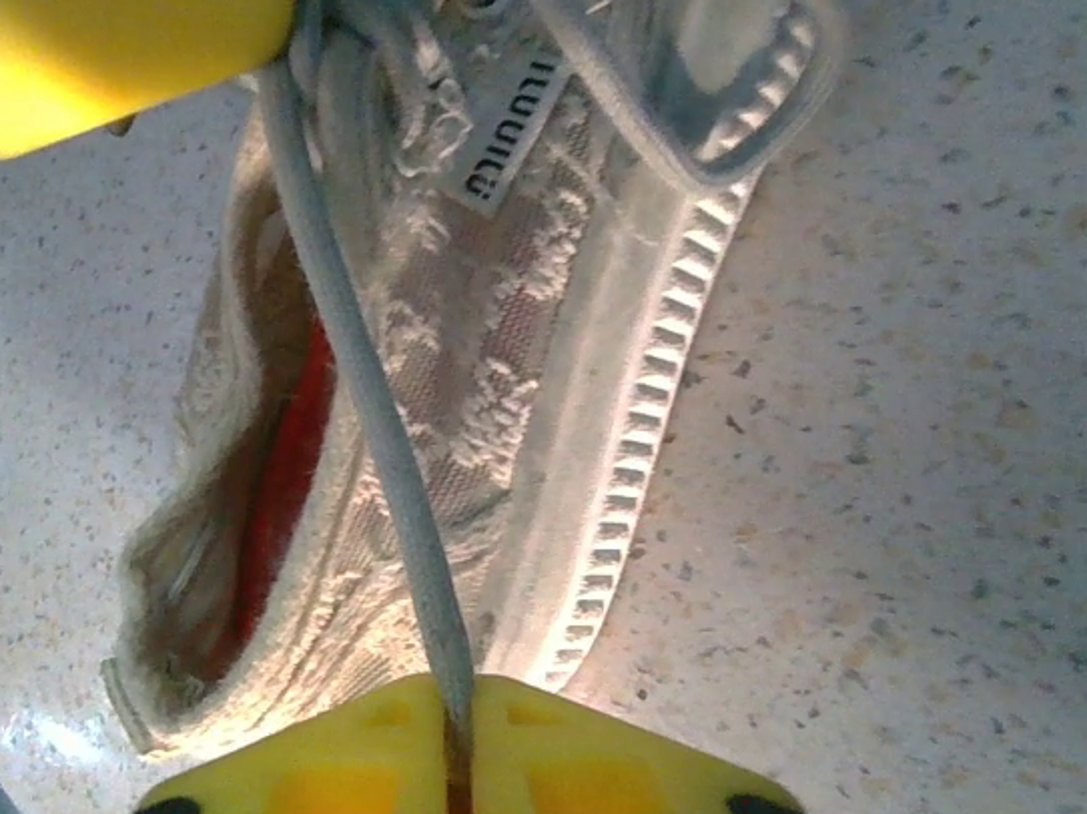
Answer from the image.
* **the sneaker located at (532, 265) → the small label located at (510, 125) length:** 2.0 centimeters
* **true length of the small label located at (510, 125):** 2.5 centimeters
* **the small label located at (510, 125) range from camera:** 10.9 centimeters
